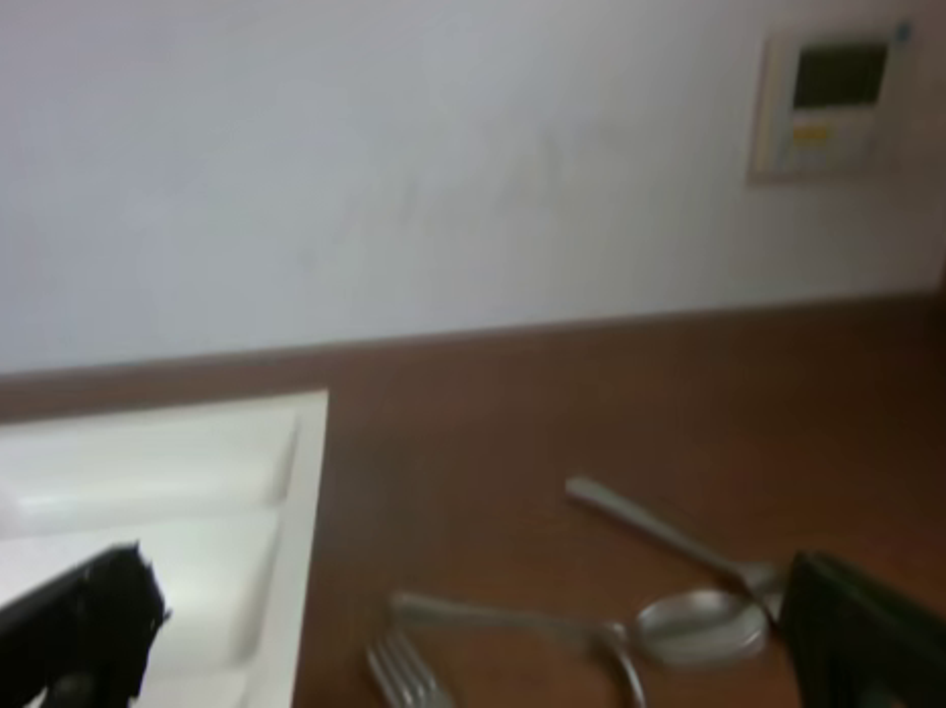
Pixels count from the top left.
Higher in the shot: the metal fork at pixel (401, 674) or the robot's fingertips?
In the shot, the robot's fingertips appear higher than the metal fork at pixel (401, 674).

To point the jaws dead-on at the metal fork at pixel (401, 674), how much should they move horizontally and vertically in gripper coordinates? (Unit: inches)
Go 1.2in left and 8.5in down.

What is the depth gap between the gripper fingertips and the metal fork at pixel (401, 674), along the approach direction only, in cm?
About 15.7cm.

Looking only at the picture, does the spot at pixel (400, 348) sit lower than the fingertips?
No.

